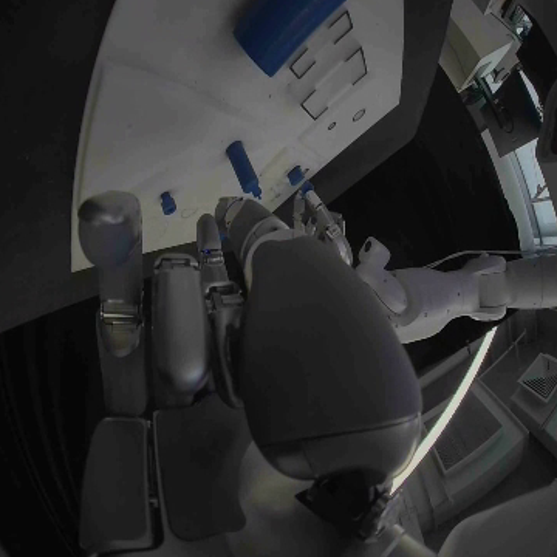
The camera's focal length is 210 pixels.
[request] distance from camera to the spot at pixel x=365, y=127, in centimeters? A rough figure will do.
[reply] 34 centimeters.
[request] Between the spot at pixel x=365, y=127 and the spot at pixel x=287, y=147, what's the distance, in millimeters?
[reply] Looks like 183 millimeters.
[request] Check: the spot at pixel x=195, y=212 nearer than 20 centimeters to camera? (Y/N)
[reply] N
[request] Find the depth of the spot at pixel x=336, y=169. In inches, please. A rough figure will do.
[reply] I'd say 20 inches.
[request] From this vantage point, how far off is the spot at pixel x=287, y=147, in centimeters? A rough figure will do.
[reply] It's roughly 28 centimeters from the lens.
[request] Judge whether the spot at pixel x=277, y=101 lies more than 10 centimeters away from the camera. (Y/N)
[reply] Y
